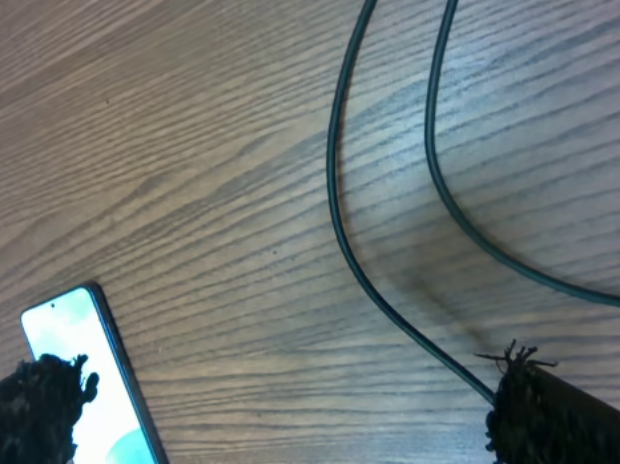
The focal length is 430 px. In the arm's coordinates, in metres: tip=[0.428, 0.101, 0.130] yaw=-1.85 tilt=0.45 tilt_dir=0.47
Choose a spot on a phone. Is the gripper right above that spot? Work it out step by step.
Phone: at (67, 325)
Spot straight below the gripper: (377, 264)
Gap right in the image ≈ -0.208 m
Gap up in the image ≈ -0.056 m
Image right, in the arm's axes = (cos(yaw), sin(yaw)) = (cos(-1.85), sin(-1.85)) = (-0.276, -0.961)
Image up, in the arm's axes = (-sin(yaw), cos(yaw)) = (0.961, -0.276)
Move = gap right × image right + gap up × image up = -0.208 × (-0.276, -0.961) + (-0.056) × (0.961, -0.276) = (0.004, 0.215) m
Target = tip + move = (0.428, 0.101) + (0.004, 0.215) = (0.432, 0.316) m
Distance to move = √(0.004² + 0.215²) = 0.215 m
Lined up (within 0.02 m)? 0.215 ≥ 0.02, so no
